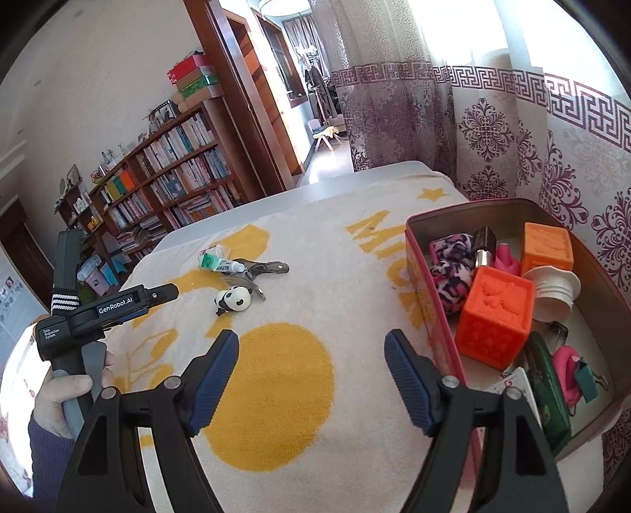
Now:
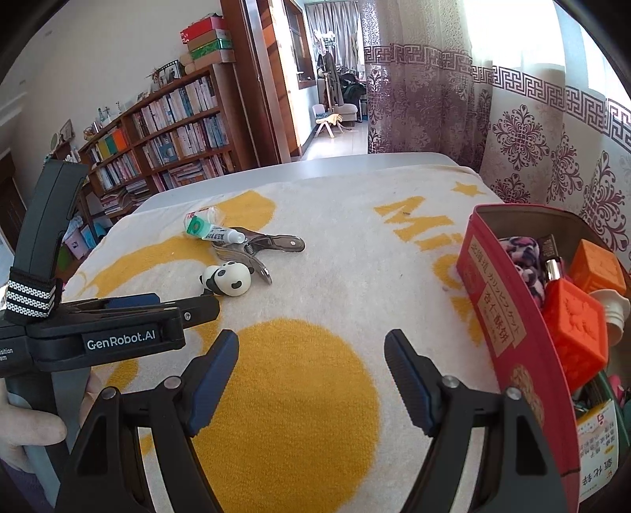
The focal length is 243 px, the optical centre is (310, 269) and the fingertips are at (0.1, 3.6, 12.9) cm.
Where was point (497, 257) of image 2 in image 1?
[418, 258]
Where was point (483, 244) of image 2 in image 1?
[412, 249]
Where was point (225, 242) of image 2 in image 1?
[231, 272]
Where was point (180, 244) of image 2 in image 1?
[198, 276]
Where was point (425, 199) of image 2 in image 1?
[389, 212]
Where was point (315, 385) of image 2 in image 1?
[294, 374]
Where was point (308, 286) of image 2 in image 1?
[291, 297]
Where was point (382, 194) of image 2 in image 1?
[354, 213]
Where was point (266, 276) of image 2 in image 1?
[261, 294]
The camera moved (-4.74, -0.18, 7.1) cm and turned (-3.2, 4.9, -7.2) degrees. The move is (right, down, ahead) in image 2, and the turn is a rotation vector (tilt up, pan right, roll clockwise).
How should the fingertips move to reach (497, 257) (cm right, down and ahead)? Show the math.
Match in image 1: (418, 258)
Lens distortion: too large to triangulate
Depth ≈ 12.3 cm
Right of the camera ≈ 12.1 cm
Down from the camera ≈ -0.8 cm
Offset = (right, down, depth) − fingertips = (12.1, -0.8, 12.3) − (0.1, 3.6, 12.9) = (12.0, -4.4, -0.6) cm
If I closed now, would that point be between the fingertips? no
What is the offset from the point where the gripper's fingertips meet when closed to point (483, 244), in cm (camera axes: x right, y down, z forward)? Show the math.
Match in image 1: (412, 249)
Lens distortion: too large to triangulate
Depth ≈ 14.1 cm
Right of the camera ≈ 12.4 cm
Down from the camera ≈ -1.8 cm
Offset = (right, down, depth) − fingertips = (12.4, -1.8, 14.1) − (0.1, 3.6, 12.9) = (12.3, -5.4, 1.2) cm
If I closed now, would that point be between the fingertips? no
